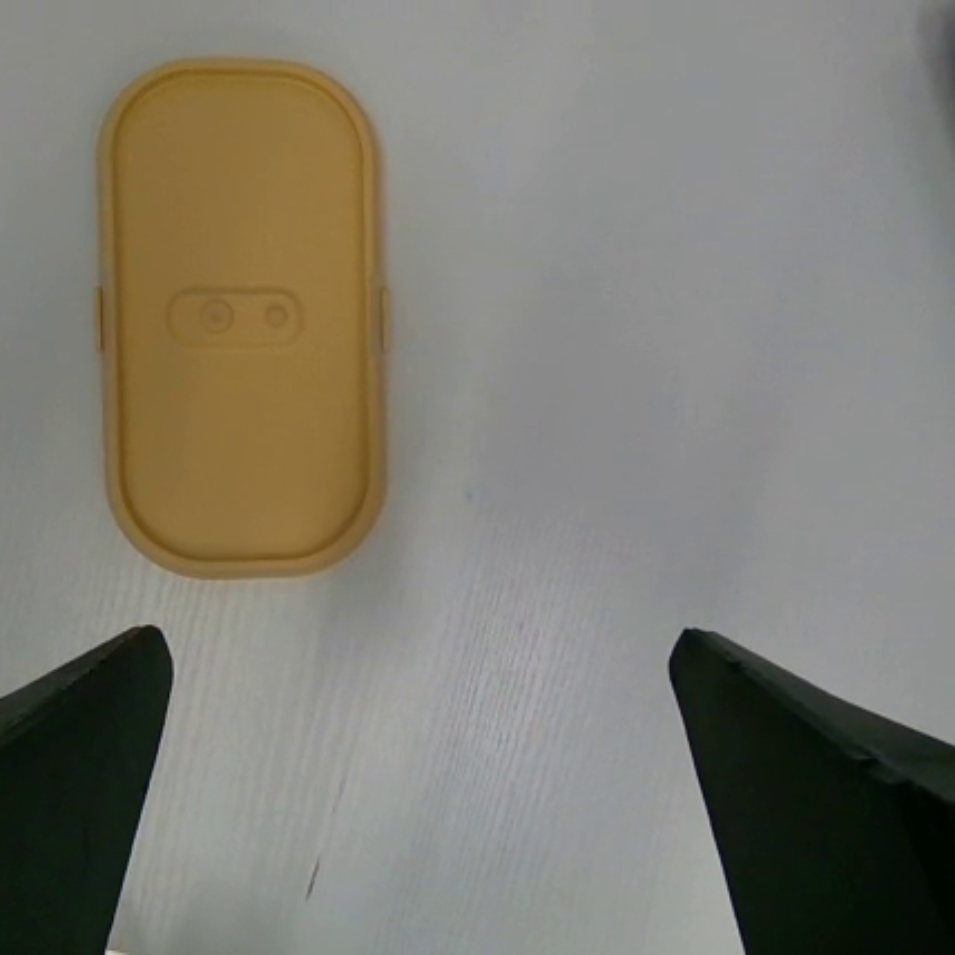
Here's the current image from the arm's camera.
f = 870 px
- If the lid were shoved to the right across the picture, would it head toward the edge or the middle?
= the middle
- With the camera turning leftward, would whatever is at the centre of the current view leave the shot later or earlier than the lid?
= earlier
